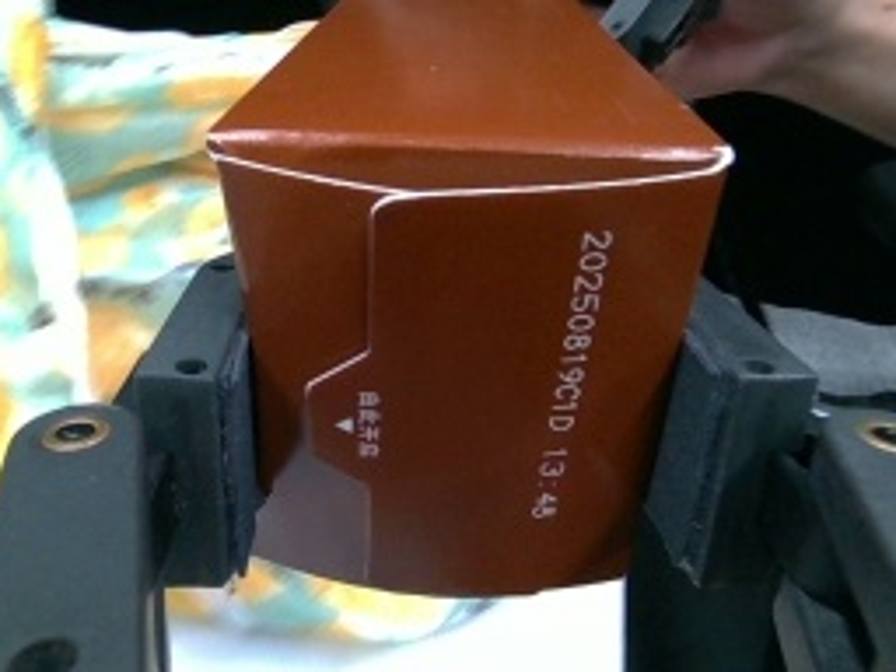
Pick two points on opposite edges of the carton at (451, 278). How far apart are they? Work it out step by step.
Actual size ~ 4.7 cm
Endpoints: (243, 278), (698, 278)
Size in pixels = 698 - 243 = 455 px
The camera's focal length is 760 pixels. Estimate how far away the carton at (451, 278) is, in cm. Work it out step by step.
Depth = focal length * actual size / size in pixels = 760 * 4.7 / 455 = 7.9 cm
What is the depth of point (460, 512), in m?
0.092
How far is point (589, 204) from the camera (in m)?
0.072
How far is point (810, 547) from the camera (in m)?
0.071
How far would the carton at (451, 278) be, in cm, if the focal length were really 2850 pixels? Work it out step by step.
Depth = focal length * actual size / size in pixels = 2850 * 4.7 / 455 = 29.4 cm
